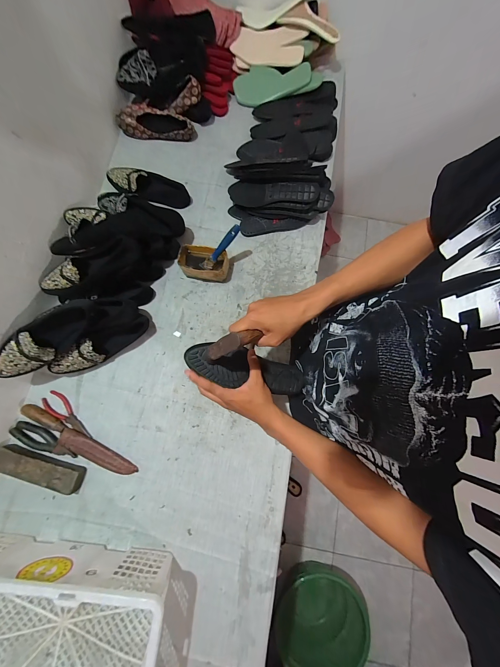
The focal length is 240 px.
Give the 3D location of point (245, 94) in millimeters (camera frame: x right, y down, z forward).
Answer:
(-15, -790, 794)

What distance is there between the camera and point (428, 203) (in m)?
1.50

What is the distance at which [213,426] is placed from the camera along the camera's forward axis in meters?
0.60

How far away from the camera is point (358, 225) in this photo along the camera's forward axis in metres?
1.58

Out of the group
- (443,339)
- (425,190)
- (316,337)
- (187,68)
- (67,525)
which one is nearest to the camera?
(443,339)

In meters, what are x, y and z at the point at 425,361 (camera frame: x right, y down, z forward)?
(0.173, 0.028, 0.234)

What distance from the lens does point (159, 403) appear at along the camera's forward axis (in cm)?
61.9

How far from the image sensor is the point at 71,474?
0.56m

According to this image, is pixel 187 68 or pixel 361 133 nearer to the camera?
pixel 187 68

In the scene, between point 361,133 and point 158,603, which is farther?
point 361,133

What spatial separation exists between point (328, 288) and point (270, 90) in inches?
32.46

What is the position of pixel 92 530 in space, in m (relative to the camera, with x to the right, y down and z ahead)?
(-0.371, 0.463, 0.567)

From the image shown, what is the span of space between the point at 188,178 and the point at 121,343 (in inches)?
21.62

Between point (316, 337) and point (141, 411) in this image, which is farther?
point (141, 411)

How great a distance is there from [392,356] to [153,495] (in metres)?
0.62

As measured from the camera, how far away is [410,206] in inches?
59.62

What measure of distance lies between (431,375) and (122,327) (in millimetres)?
623

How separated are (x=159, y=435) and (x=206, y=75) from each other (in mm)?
1078

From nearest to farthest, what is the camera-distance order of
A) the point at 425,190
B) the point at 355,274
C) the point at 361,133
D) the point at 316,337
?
the point at 355,274, the point at 316,337, the point at 361,133, the point at 425,190

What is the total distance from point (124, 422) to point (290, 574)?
121.1 cm

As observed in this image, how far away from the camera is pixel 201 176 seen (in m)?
0.76

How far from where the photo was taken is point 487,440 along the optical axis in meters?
0.17

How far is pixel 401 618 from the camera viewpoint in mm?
1218
